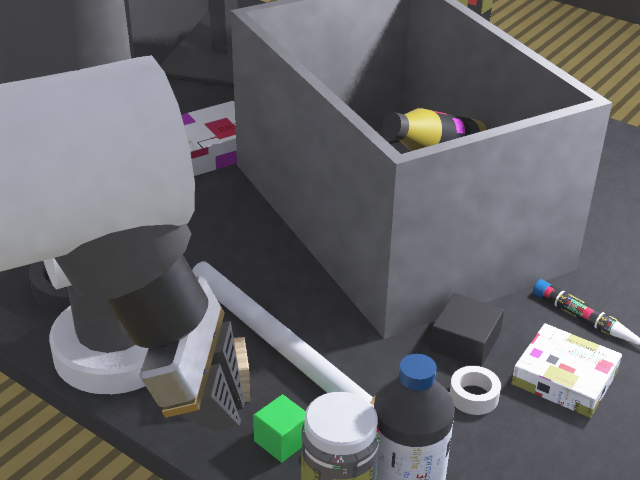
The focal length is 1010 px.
Input: In this picture, how far from the camera is the monitor @ column 172, row 25?
A) 141.3cm
B) 86.6cm
Output: A) 141.3cm
Input: whats closer to the camera the cube @ column 279, row 427 or the bottle @ column 428, row 128
A) the cube
B) the bottle
Output: A) the cube
Input: the depth at the jar @ column 340, row 439?
A) 123.8cm
B) 188.5cm
C) 53.3cm
D) 81.2cm
Output: D) 81.2cm
Input: Find the distance between point column 274, row 344 and the camera.
A) 104.6cm
B) 268.6cm
C) 167.7cm
Output: A) 104.6cm
